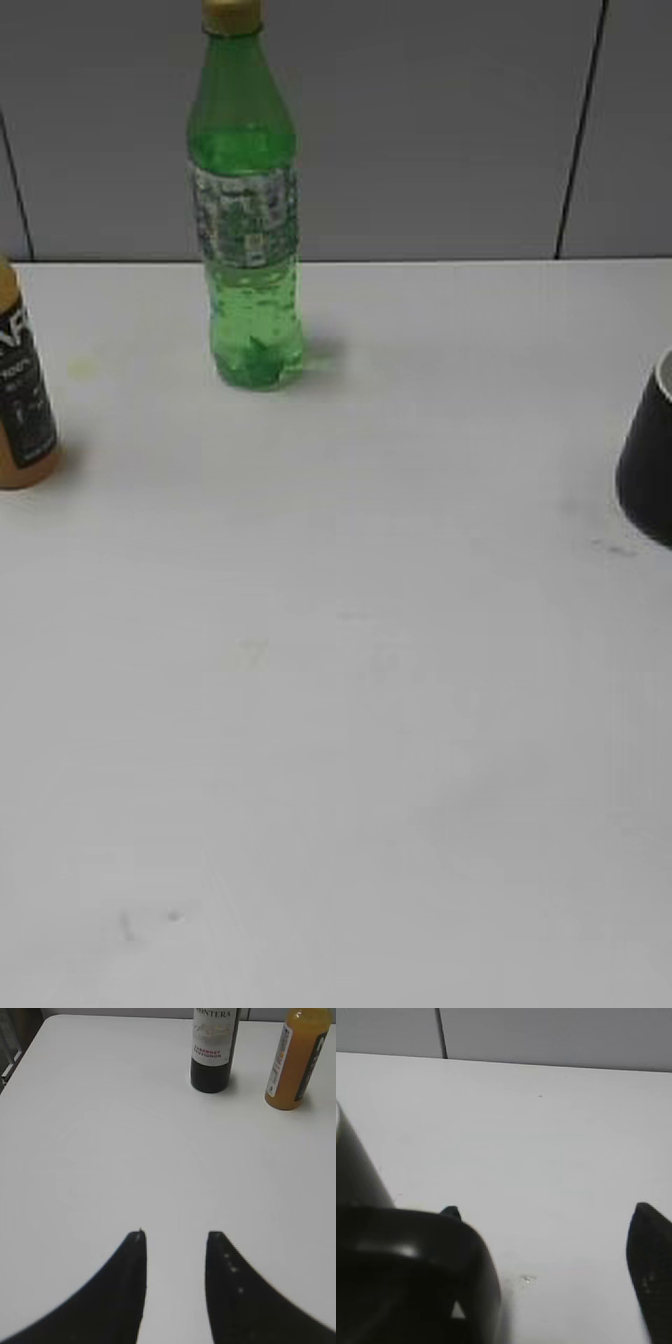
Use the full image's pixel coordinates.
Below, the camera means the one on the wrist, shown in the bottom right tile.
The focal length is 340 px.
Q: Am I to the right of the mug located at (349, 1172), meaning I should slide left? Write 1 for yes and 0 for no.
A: 1
